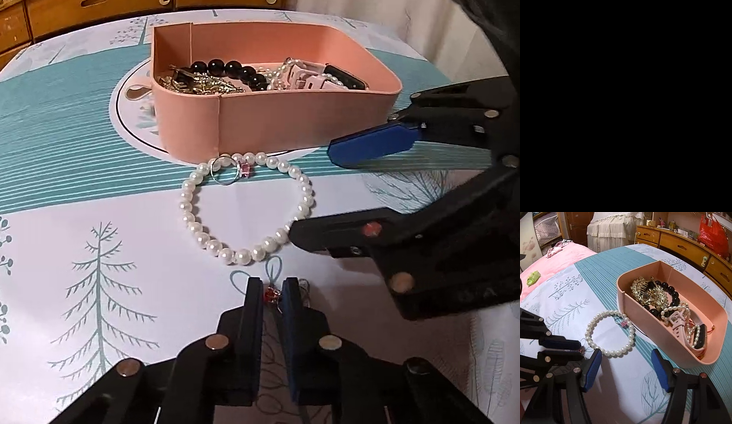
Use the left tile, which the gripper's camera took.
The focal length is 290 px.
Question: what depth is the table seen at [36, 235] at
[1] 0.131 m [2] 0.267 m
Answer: 1

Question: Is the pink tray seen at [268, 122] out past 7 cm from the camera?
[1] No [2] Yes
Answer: 2

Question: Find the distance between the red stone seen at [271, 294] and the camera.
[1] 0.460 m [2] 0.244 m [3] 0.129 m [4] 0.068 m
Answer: 3

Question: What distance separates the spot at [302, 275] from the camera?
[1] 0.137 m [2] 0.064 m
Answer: 1

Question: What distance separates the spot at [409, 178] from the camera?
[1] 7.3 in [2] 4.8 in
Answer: 1

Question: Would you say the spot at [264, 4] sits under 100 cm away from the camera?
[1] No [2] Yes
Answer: 2

